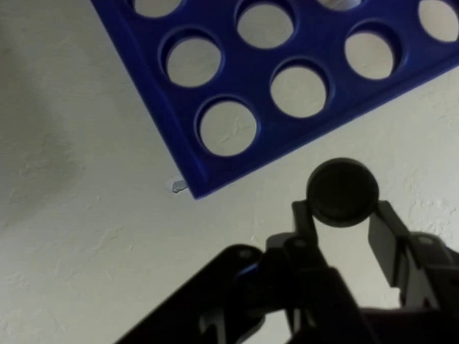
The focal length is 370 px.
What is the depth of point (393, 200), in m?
0.33
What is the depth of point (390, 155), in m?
0.33
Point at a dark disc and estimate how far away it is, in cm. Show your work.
Location: (343, 191)
Opposite edges: (306, 192), (378, 192)
Span in the image = 378 - 306 = 72 px
Physical span ~ 3.2 cm
Distance = focal length * physical span / span in the image = 370 * 3.2 / 72 = 16.4 cm
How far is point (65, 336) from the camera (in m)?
0.29
